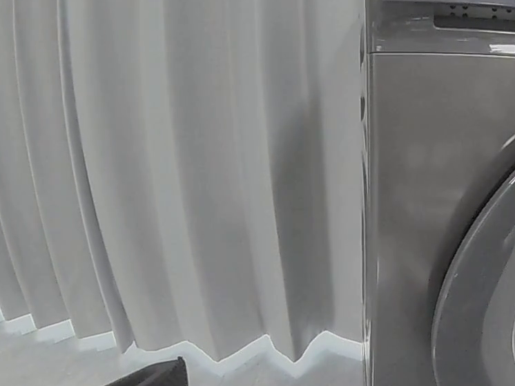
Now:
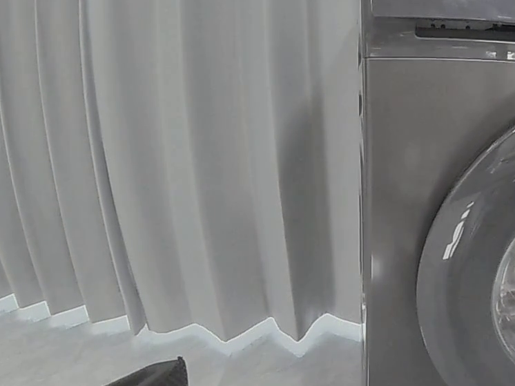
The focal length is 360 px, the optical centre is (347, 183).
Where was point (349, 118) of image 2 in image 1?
[350, 122]
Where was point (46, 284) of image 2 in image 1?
[30, 296]
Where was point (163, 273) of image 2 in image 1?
[151, 288]
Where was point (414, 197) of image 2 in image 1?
[429, 224]
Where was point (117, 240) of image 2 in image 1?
[101, 253]
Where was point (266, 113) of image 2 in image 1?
[257, 117]
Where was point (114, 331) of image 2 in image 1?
[102, 347]
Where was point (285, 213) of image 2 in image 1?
[279, 226]
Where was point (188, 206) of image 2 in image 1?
[174, 217]
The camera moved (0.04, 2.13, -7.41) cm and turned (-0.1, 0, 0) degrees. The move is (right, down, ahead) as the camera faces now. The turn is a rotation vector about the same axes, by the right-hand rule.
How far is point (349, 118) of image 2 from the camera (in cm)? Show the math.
In image 1: (350, 122)
Lens distortion: small
With the camera's turn undone = (350, 122) rotated by (0.1, 0, 0) degrees = (350, 121)
Parallax in y = 121 - 118 = 3 px, too small to triangulate
Estimated depth ≈ 84.0 cm
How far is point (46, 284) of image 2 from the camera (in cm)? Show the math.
In image 1: (30, 296)
Lens distortion: too large to triangulate
Estimated depth ≈ 94.3 cm
